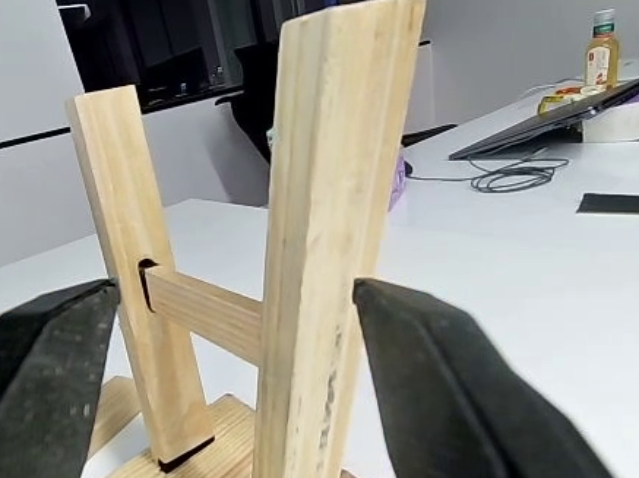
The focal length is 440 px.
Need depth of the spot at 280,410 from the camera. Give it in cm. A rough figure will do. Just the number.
15
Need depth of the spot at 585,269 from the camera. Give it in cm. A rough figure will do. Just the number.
44
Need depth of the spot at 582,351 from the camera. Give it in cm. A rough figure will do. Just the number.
33
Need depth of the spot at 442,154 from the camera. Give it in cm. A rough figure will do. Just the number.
97
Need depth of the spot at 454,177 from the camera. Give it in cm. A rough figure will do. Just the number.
80
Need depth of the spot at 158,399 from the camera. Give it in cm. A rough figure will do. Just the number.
24
